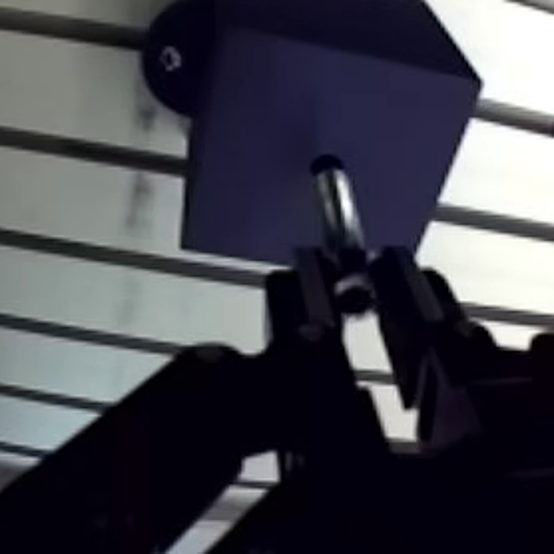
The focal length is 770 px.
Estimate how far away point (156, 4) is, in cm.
26.6
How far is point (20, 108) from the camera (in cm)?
29.0
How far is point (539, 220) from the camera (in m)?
0.314
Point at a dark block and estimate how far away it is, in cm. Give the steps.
Position in the image: (345, 82)
Edges: (199, 102), (455, 152)
Span in pixels = sqrt((455 - 199)^2 + (152 - 102)^2) = 261 px
Actual span ≈ 7.6 cm
Depth = focal length * actual span / span in pixels = 770 * 7.6 / 261 = 22.4 cm
